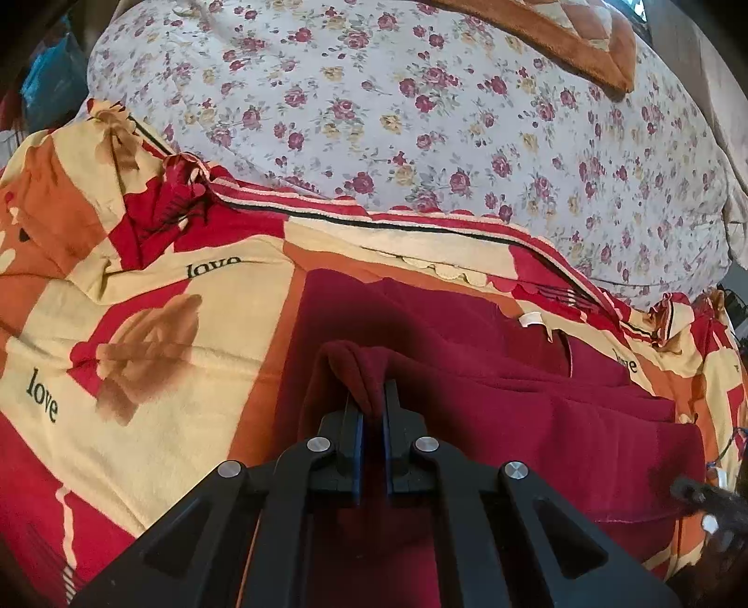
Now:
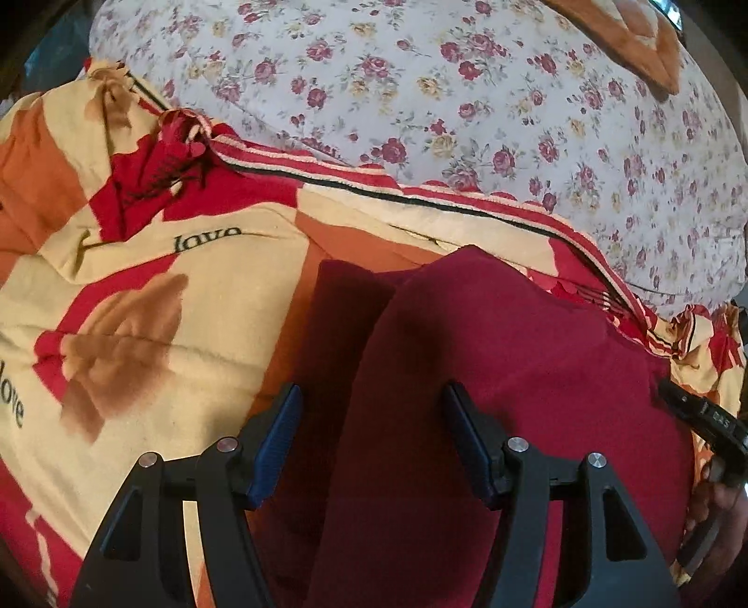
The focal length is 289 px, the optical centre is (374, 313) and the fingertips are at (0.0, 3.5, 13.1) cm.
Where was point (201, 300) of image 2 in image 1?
[213, 313]
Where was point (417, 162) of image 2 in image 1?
[383, 191]
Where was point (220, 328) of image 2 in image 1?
[229, 333]
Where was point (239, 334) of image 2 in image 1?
[243, 336]
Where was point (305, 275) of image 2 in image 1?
[291, 292]
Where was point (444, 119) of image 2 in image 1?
[404, 150]
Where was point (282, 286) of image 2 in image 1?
[274, 301]
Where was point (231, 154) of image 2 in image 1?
[227, 194]
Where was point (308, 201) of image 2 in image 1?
[293, 231]
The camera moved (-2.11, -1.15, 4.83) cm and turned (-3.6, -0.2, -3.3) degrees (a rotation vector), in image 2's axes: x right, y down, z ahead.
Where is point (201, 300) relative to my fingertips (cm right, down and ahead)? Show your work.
In image 1: (213, 313)
Lens distortion: too large to triangulate
Estimated depth ≈ 14.0 cm
Right of the camera ≈ -9.7 cm
Down from the camera ≈ -0.7 cm
From the fingertips = (right, down, depth) - fingertips = (-9.7, -0.7, 14.0) - (0.0, 3.5, 13.1) = (-9.7, -4.2, 0.9) cm
Would closing now pinch that exact spot? no
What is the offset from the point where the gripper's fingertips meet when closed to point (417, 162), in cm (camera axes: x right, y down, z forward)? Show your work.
In image 1: (383, 191)
Lens distortion: too large to triangulate
Estimated depth ≈ 24.4 cm
Right of the camera ≈ 4.1 cm
Down from the camera ≈ -14.3 cm
From the fingertips = (right, down, depth) - fingertips = (4.1, -14.3, 24.4) - (0.0, 3.5, 13.1) = (4.1, -17.8, 11.3) cm
Would closing now pinch that exact spot? no
